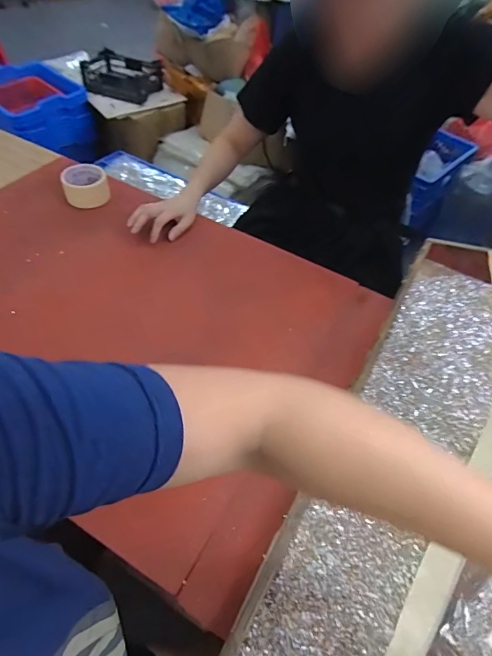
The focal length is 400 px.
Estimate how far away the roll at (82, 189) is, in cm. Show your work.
Edges: (61, 185), (109, 185)
True span ≈ 10.5 cm
Span in the image = 109 − 61 = 48 px
Distance from the camera = focal length × true span ÷ span in the image = 400 × 10.5 ÷ 48 = 87.5 cm
